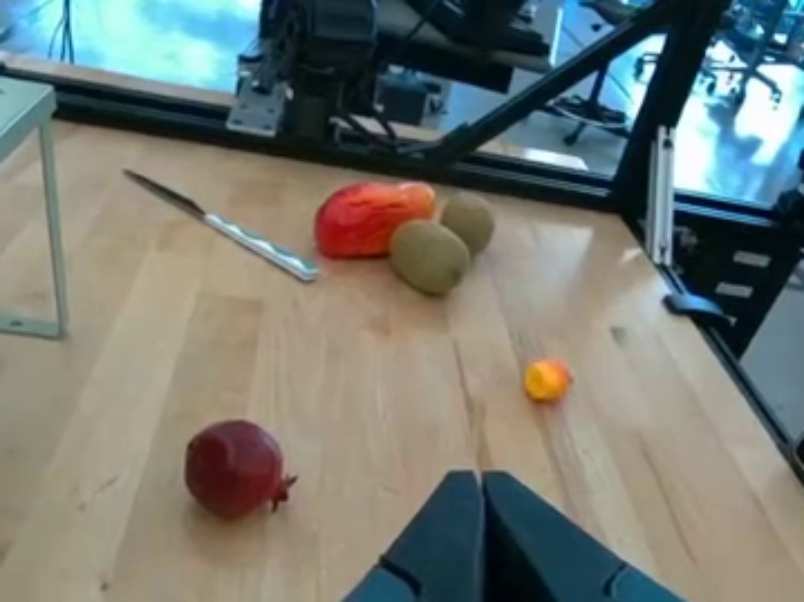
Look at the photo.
### Split the photo with one vertical cut so the brownish-green oval fruit at <428, 251> and the dark red round fruit at <238, 482> land in different parts: is the dark red round fruit at <238, 482> in the right or left part?
left

### Keeping the dark red round fruit at <238, 482> visible while masking the brownish-green oval fruit at <428, 251>, from which side of the image should a card slide in: right or left?
right

### In a top-to-bottom list of what's in the photo, would the brownish-green oval fruit at <428, 251> be placed ahead of the dark red round fruit at <238, 482>?
yes

### If you rotated this photo by 180 degrees, would the dark red round fruit at <238, 482> be the higher of the two, compared with the orange toy fruit at <363, 213>?
yes

